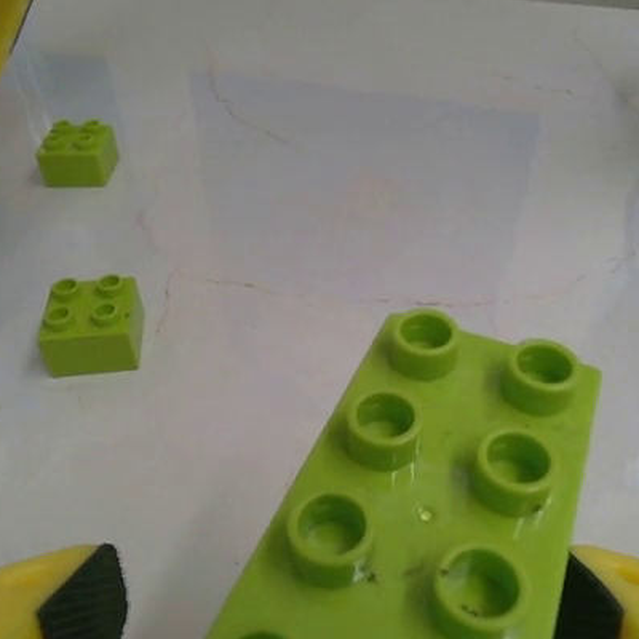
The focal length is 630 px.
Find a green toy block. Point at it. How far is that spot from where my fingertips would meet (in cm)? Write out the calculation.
Where the fingertips would meet: at (332, 577), depth ≈ 9.4 cm
Green toy block: at (91, 325), depth ≈ 22.2 cm
Forward = object depth - fingertip depth = 22.2 - 9.4 = 12.8 cm
Right of the fingertips ≈ -8.3 cm
Down from the fingertips ≈ -4.2 cm
Total distance = √(forward² + right² + down²) = √(12.8² + (-8.3)² + (-4.2)²) = 15.8 cm
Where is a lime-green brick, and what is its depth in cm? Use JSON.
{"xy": [393, 601], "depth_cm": 6.9}
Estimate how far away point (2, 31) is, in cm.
17.5
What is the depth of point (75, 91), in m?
0.412
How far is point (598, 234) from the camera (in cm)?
29.4
